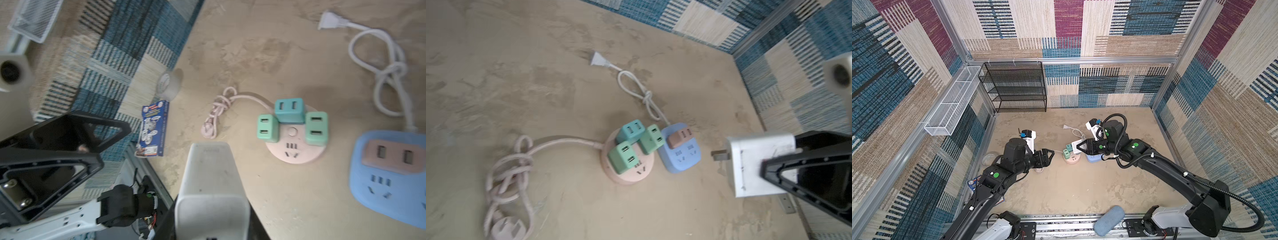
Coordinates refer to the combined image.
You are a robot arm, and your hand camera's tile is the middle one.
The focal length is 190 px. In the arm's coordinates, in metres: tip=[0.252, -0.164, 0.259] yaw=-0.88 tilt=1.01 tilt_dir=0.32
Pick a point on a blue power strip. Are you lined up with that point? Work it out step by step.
Blue power strip: pixel (679, 157)
Going straight down, the gripper lands at: (569, 231)
Offset right in the image ≈ 0.199 m
Offset up in the image ≈ 0.130 m
Image right, in the arm's axes = (cos(yaw), sin(yaw)) = (cos(-0.88), sin(-0.88)) = (0.637, -0.771)
Image up, in the arm's axes = (-sin(yaw), cos(yaw)) = (0.771, 0.637)
Move = offset right × image right + offset up × image up = 0.199 × (0.637, -0.771) + 0.130 × (0.771, 0.637) = (0.227, -0.071) m
Goal = tip + move = (0.252, -0.164) + (0.227, -0.071) = (0.479, -0.235) m
Distance to move = √(0.227² + (-0.071)²) = 0.238 m
Lined up (within 0.02 m)? 0.238 ≥ 0.02, so no
